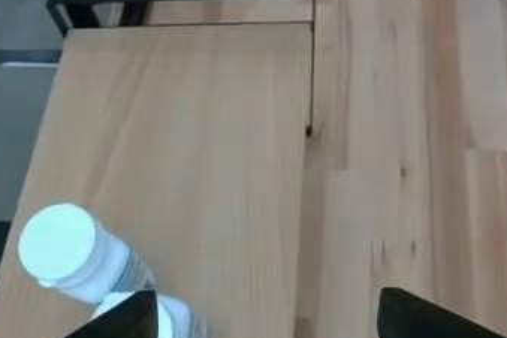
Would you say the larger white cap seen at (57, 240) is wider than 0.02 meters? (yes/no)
yes
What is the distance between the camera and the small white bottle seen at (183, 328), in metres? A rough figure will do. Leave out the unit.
0.22
